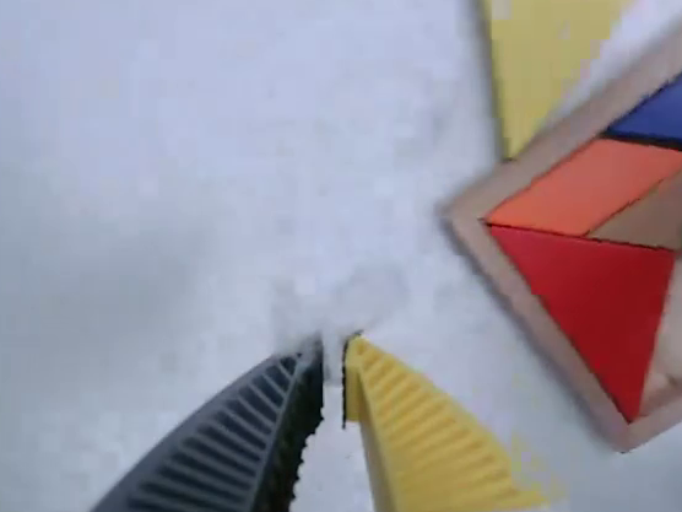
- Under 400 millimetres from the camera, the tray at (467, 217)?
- yes
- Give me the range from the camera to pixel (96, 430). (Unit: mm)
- 219 millimetres
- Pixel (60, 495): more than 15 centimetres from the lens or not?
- yes
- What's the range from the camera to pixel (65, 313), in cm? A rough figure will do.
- 20 centimetres
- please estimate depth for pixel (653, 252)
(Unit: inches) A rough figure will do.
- 7 inches
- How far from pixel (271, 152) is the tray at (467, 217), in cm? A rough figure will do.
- 6 centimetres
